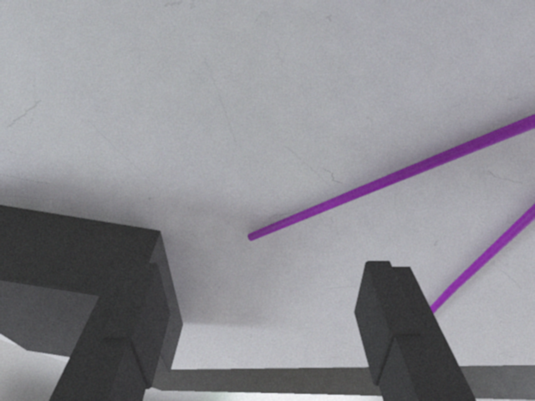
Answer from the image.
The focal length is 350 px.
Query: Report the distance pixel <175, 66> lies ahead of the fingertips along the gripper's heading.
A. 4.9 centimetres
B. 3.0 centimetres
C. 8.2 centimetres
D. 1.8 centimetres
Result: D
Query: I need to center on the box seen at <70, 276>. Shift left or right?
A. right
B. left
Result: B
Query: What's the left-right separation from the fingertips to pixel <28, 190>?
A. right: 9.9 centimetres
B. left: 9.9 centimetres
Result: B
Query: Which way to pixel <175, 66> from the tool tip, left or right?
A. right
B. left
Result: B
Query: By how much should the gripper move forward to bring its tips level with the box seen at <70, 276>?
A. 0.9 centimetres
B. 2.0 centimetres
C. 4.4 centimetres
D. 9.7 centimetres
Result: B
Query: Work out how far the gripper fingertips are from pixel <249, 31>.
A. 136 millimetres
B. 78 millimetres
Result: B
